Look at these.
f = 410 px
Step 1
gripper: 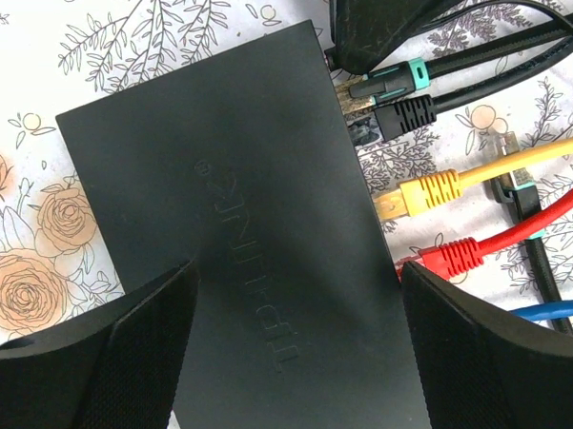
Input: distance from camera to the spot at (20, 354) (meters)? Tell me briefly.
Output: Close to 0.063 m.
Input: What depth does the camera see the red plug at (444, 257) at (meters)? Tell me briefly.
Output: It's roughly 0.153 m from the lens.
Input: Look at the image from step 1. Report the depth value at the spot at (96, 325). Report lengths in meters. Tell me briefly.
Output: The depth is 0.087 m.
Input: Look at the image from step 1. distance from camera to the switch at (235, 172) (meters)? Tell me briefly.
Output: That's 0.149 m.
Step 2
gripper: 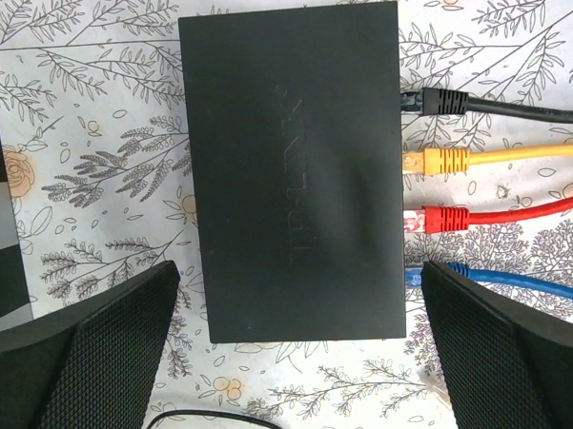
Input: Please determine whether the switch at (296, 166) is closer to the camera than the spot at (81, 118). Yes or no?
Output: Yes.
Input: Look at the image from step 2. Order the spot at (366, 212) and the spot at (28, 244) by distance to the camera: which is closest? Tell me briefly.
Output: The closer one is the spot at (366, 212).
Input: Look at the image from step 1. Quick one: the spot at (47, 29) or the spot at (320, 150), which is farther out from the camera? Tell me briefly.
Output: The spot at (47, 29) is deeper.
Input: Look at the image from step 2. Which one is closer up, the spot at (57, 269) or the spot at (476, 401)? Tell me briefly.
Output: Going with the spot at (476, 401).
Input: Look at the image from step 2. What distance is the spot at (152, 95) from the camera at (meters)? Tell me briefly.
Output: The camera is 0.220 m from the spot at (152, 95).
